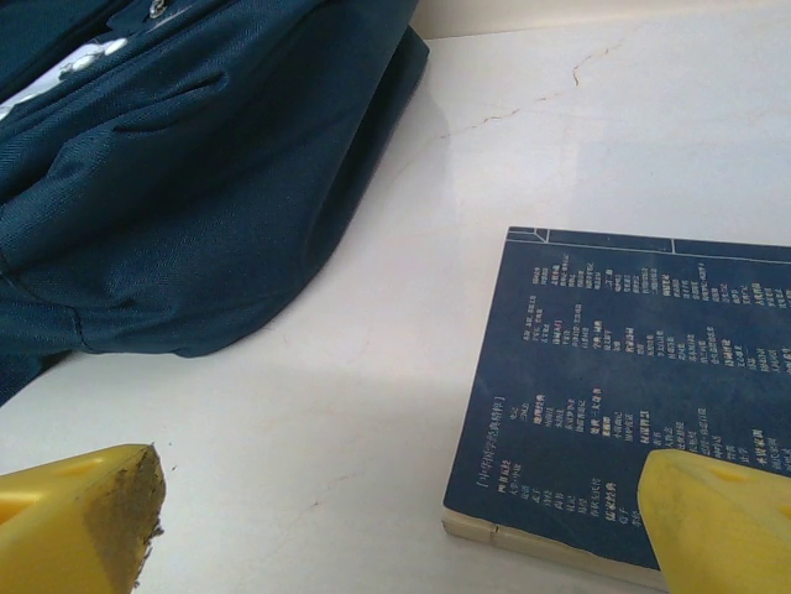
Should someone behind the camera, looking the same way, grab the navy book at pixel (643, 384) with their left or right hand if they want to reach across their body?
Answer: left
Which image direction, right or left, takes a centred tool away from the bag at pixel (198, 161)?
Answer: right
